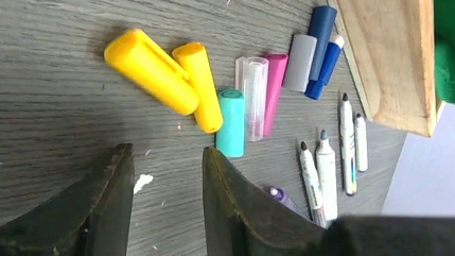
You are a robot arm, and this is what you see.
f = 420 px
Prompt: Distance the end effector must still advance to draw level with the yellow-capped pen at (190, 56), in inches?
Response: 1.1 in

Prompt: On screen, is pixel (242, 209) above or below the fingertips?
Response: below

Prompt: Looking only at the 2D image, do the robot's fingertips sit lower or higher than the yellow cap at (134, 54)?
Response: lower

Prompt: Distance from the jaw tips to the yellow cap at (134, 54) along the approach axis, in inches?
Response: 0.4 in

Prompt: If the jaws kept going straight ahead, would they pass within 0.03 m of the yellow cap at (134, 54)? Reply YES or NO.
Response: NO

